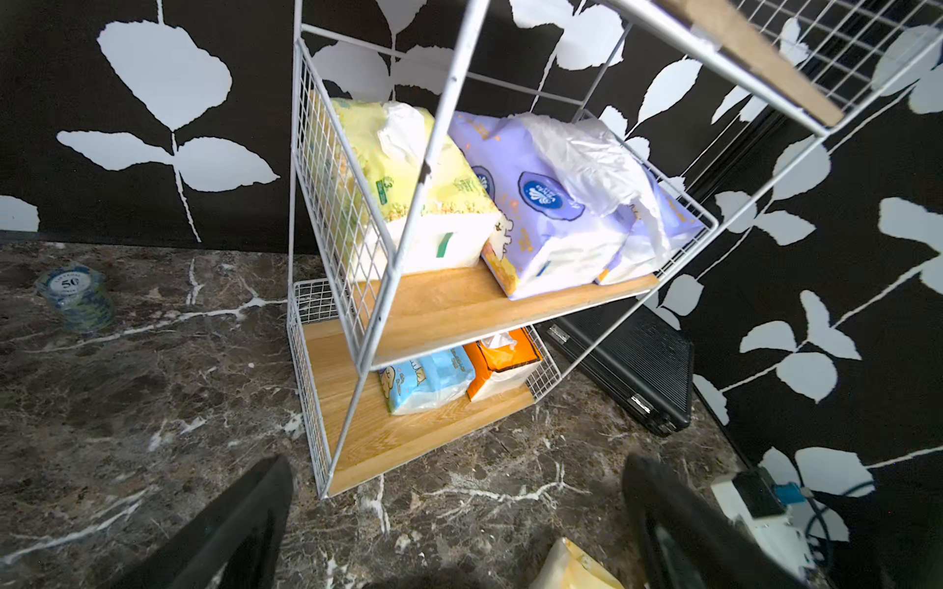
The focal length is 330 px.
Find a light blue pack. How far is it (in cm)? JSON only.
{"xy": [425, 379], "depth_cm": 38.0}
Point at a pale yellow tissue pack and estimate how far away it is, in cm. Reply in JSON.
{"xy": [399, 168], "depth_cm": 18.4}
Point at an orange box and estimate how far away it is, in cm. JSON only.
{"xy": [502, 360], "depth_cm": 41.6}
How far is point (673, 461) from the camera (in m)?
0.522
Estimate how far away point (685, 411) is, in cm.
51.2
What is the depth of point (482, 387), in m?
0.416
